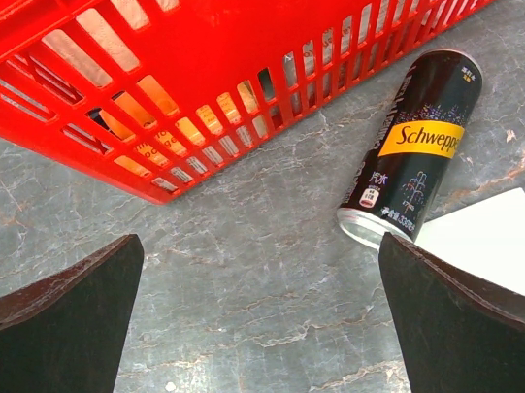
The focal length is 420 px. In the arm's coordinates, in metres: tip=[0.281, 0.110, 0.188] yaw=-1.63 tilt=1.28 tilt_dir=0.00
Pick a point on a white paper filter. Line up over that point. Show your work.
White paper filter: at (491, 240)
Spot straight below the gripper: (308, 307)
Error right in the image: about 0.136 m
Error up in the image: about 0.043 m
Image right, in the arm's axes = (cos(yaw), sin(yaw)) = (cos(-1.63), sin(-1.63)) = (-0.059, -0.998)
Image up, in the arm's axes = (-sin(yaw), cos(yaw)) = (0.998, -0.059)
Move = error right * image right + error up * image up = 0.136 * (-0.059, -0.998) + 0.043 * (0.998, -0.059) = (0.035, -0.138) m
Target = tip + move = (0.281, 0.110) + (0.035, -0.138) = (0.316, -0.028) m
Length of the move = sqrt(0.035^2 + (-0.138)^2) = 0.142 m
Lined up to begin with (within 0.02 m)? 0.142 >= 0.02, so no
